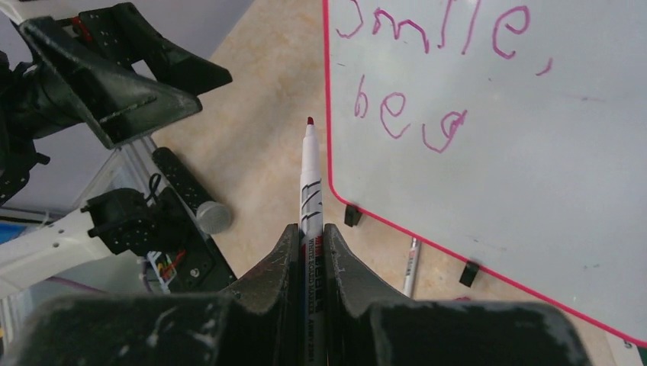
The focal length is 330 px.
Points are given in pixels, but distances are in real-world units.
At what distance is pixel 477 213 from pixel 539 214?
5.2 cm

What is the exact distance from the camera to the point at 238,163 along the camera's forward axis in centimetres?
56.1

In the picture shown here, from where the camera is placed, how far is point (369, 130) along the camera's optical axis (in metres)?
0.341

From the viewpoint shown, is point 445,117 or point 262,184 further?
point 262,184

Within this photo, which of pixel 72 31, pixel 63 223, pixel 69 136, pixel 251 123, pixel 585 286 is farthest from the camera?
pixel 69 136

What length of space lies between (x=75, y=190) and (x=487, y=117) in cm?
84.2

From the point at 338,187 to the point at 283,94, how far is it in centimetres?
21.6

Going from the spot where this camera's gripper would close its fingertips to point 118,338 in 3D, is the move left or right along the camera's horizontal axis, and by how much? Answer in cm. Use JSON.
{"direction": "left", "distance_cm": 1.6}

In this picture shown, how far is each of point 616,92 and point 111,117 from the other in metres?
0.357

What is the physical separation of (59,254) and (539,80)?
21.73 inches

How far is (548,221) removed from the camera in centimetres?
27.3

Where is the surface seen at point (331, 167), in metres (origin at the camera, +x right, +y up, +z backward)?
(0.009, 0.022, -0.412)

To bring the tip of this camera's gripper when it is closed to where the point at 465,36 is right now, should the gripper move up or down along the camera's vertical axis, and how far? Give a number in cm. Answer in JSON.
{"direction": "up", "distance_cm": 12.9}

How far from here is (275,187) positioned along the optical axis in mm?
514

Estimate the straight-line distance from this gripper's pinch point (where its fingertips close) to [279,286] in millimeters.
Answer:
71

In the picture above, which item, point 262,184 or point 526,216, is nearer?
point 526,216

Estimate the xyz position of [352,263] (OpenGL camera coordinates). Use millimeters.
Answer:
(8, -23, -95)

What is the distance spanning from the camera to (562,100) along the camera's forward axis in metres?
0.223

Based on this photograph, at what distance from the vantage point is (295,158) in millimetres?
510

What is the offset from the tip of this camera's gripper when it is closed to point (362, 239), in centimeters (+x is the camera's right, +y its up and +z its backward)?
(5.5, -5.0, -28.2)

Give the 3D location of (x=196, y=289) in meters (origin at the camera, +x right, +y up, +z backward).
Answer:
(-0.204, -0.166, -0.525)

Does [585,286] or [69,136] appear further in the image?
[69,136]

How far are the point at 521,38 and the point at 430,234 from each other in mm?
212

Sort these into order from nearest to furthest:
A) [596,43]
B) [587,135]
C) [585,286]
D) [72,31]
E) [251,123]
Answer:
1. [596,43]
2. [587,135]
3. [72,31]
4. [585,286]
5. [251,123]

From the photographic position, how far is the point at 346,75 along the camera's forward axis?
12.76 inches

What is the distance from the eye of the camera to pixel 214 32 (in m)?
0.693

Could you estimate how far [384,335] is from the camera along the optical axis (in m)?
0.032
